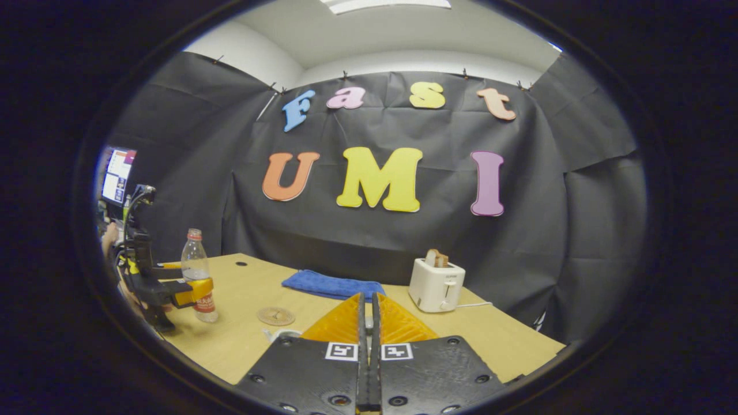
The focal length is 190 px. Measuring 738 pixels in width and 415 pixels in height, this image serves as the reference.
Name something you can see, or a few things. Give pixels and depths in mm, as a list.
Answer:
- round coaster (276,316): 344 mm

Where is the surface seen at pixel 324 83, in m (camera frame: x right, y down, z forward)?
(-0.341, -1.076, 1.038)

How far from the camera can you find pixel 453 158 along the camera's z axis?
69.8cm

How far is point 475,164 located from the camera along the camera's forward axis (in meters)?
0.651

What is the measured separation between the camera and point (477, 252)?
0.627m

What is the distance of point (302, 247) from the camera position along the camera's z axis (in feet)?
2.569

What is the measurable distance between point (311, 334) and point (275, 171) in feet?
3.327

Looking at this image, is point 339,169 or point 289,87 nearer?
point 339,169

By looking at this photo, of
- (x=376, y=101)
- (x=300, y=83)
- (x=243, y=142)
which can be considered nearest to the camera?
(x=376, y=101)

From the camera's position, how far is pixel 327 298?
1.736 feet

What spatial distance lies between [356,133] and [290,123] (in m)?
0.523

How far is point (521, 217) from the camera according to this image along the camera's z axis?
55.5 cm

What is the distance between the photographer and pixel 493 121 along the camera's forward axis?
2.122ft

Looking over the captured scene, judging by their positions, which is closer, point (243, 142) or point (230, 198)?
point (230, 198)

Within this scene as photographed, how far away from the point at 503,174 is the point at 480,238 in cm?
31.1

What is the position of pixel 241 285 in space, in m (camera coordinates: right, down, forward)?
(-0.440, 0.287, 0.472)

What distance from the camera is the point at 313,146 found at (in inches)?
35.44

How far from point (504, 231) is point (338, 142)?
88.8cm
